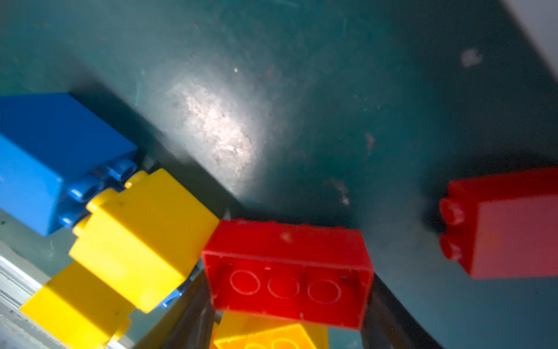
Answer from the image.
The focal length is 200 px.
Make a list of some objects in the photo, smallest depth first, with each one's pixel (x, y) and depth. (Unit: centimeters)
yellow toy brick: [144, 240], 7.1 cm
yellow toy brick: [79, 310], 9.1 cm
yellow toy brick: [234, 331], 9.5 cm

